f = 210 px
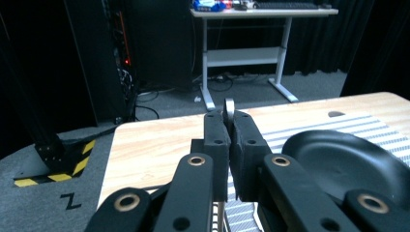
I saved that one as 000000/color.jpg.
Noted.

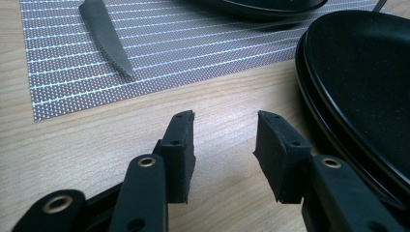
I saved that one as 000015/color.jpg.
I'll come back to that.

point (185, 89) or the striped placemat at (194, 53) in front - Point (185, 89).
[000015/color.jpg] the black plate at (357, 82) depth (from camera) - 15.5 cm.
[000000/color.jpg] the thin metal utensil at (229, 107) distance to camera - 10.8 cm.
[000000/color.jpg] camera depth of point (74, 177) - 115.3 cm.
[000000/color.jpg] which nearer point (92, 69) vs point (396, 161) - Point (396, 161).
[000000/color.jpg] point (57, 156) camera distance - 121.1 cm.
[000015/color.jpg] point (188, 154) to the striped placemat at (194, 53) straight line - 11.3 cm.
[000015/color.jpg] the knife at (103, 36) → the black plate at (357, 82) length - 19.1 cm.
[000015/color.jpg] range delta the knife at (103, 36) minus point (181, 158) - 8.3 cm.
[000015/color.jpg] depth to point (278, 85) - 16.7 cm.
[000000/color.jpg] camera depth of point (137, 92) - 186.0 cm.
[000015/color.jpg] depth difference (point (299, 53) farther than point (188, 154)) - 6.6 cm.
